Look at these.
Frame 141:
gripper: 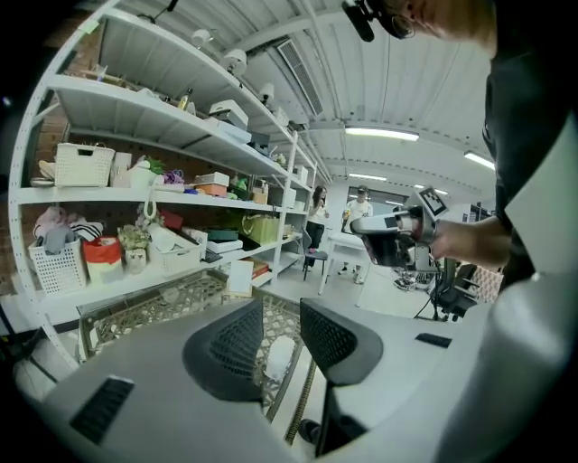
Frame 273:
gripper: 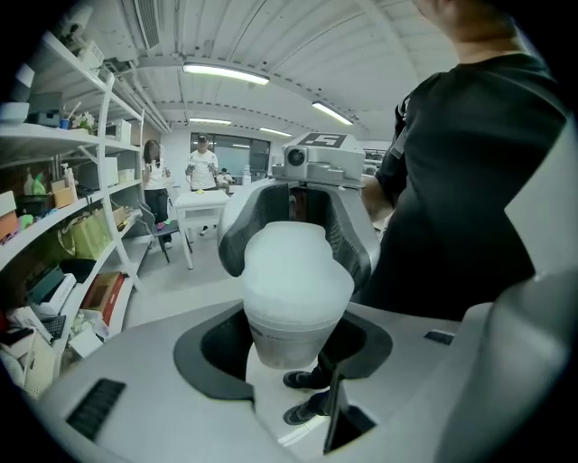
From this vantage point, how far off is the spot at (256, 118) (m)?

3.21 meters

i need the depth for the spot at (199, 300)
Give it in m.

1.04 meters

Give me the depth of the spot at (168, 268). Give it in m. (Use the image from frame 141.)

0.54 meters

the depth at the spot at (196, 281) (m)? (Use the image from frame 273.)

1.24 meters

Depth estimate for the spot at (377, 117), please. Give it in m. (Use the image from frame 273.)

2.27 meters

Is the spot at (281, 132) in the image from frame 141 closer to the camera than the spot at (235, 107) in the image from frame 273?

yes

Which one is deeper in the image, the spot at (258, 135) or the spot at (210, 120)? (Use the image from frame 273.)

the spot at (258, 135)

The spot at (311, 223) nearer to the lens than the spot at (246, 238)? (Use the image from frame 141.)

no

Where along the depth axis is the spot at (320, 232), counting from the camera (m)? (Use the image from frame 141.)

2.39 meters

